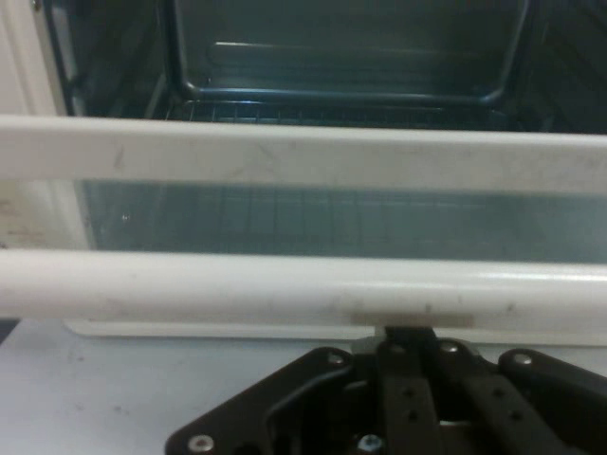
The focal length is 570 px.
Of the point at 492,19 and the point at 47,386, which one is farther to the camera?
the point at 492,19

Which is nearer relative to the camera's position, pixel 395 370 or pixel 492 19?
pixel 395 370

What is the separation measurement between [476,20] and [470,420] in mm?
551

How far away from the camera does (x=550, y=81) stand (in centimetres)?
54.1

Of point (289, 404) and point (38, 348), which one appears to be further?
point (38, 348)

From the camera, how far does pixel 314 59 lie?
2.010 ft

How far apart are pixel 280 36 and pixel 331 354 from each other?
518mm

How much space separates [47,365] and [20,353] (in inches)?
1.02

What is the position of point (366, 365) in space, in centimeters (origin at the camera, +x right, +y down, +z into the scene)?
(1.5, 3.2, 13.4)

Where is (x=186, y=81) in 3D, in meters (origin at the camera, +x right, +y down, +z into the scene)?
(-0.127, -0.158, 0.622)

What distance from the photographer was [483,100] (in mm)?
637

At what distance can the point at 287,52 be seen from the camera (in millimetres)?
608

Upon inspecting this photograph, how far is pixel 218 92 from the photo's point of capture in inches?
24.72

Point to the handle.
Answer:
(304,289)

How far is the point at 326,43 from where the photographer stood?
1.975 ft

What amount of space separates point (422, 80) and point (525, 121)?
4.57 inches

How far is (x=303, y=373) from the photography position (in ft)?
0.41

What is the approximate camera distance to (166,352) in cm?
43.6
